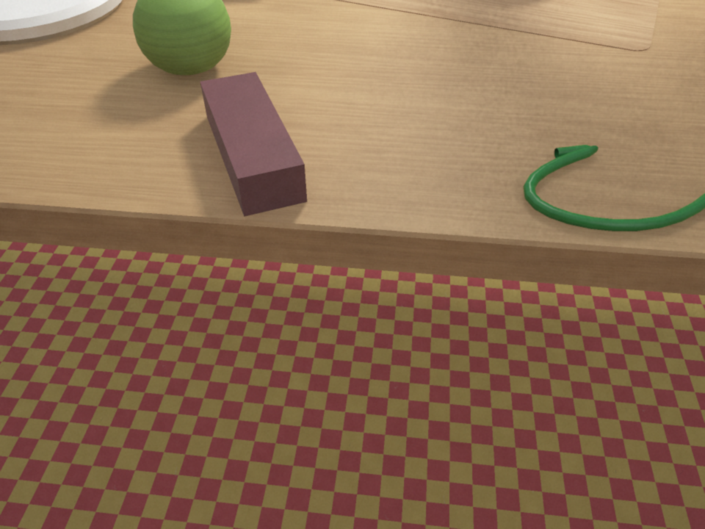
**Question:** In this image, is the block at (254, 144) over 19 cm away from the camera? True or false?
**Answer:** true

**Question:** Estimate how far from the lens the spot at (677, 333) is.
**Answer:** around 108 cm

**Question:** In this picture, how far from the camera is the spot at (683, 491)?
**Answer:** around 88 cm

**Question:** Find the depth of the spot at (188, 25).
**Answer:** around 38 cm

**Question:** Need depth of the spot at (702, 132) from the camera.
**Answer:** around 37 cm

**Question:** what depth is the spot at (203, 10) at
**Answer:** around 39 cm

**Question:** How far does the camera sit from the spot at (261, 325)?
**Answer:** around 110 cm

